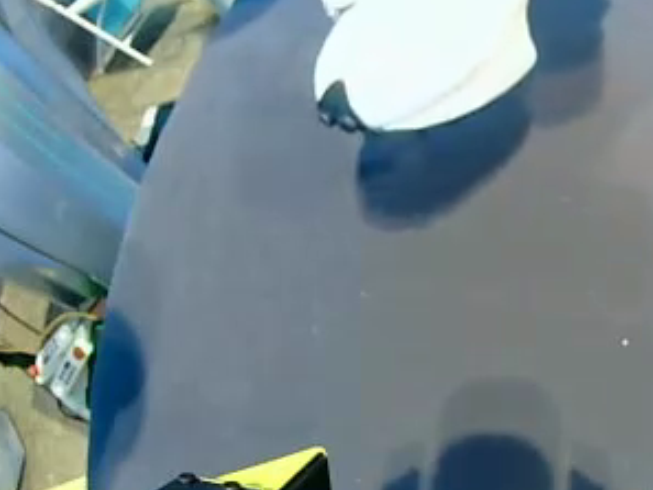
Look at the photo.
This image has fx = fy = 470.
Point (172, 25) appears at a camera distance of 2.000 metres.
Comparing point (491, 196) and point (170, 88), the more distant object is point (170, 88).
Between point (135, 383) and point (605, 449), the greater distance from the camera belongs to point (135, 383).
From the camera's viewpoint, the closer of point (194, 462) and point (634, 337) is point (634, 337).
